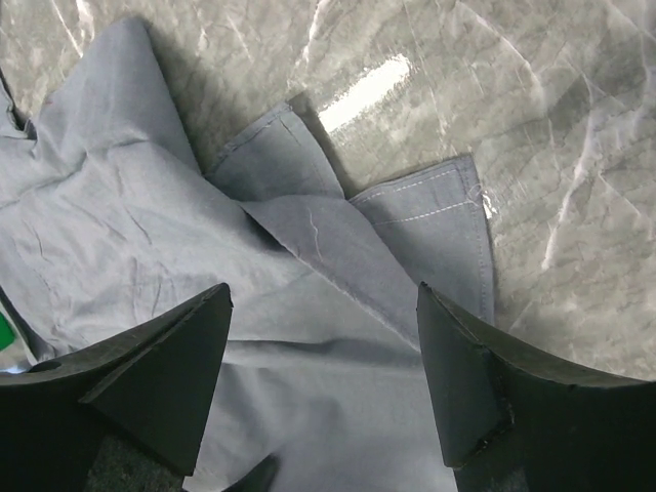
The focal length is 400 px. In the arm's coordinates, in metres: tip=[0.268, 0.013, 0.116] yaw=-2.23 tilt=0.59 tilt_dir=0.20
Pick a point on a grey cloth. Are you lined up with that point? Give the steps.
Grey cloth: at (117, 231)
Where the gripper would land: (412, 196)
Offset right in the image ~ -0.271 m
Offset up in the image ~ -0.080 m
Image right, in the arm's axes = (cos(yaw), sin(yaw)) = (cos(-2.23), sin(-2.23)) = (-0.612, -0.790)
Image up, in the arm's axes = (-sin(yaw), cos(yaw)) = (0.790, -0.612)
Move = offset right * image right + offset up * image up = -0.271 * (-0.612, -0.790) + (-0.080) * (0.790, -0.612) = (0.103, 0.263) m
Goal = tip + move = (0.268, 0.013) + (0.103, 0.263) = (0.371, 0.276) m
Distance to move = sqrt(0.103**2 + 0.263**2) = 0.282 m
Lined up (within 0.02 m)? 0.282 >= 0.02, so no
